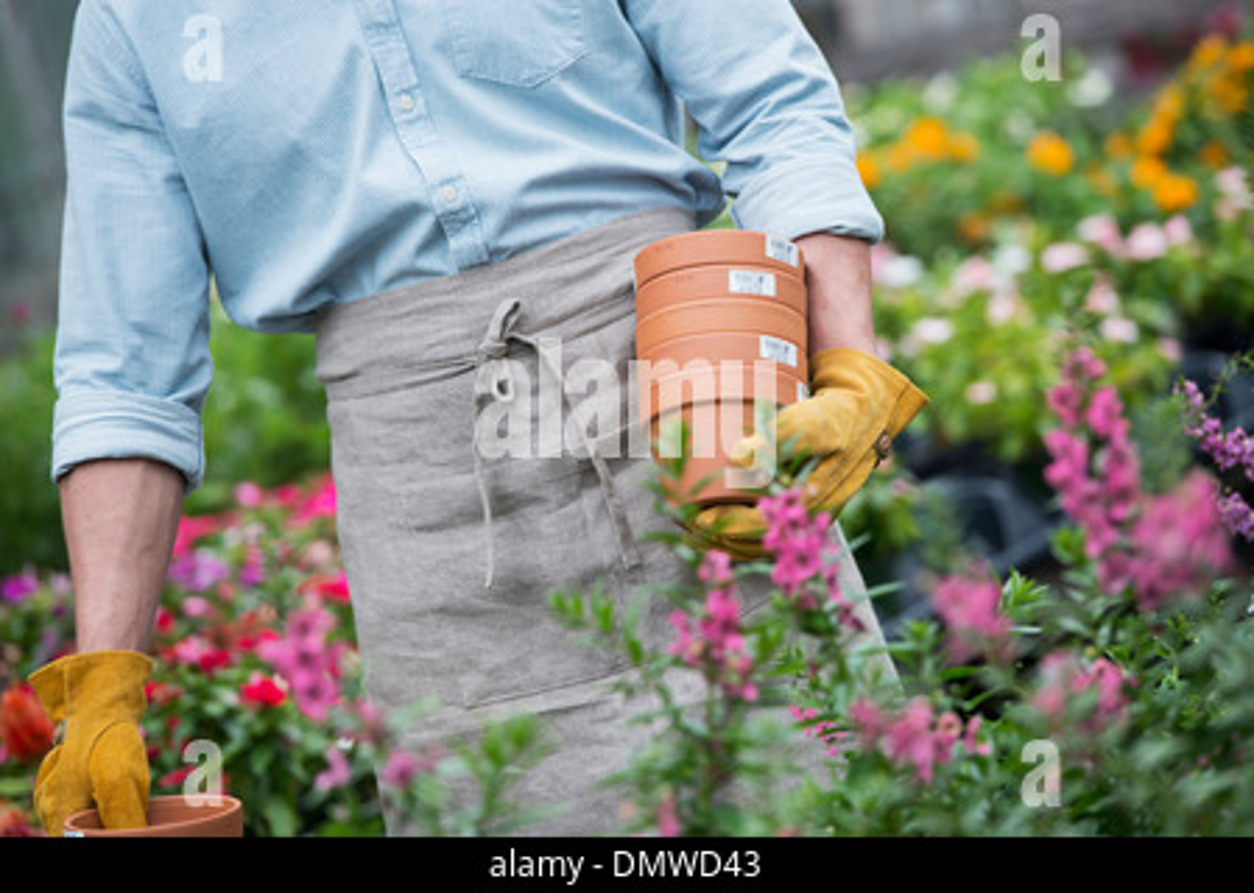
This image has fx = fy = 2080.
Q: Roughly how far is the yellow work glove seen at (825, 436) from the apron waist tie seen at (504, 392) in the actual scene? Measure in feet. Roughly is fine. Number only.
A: 1
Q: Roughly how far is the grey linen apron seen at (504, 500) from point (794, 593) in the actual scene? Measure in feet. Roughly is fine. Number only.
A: 2
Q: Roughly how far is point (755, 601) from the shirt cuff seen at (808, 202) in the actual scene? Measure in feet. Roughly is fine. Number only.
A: 1
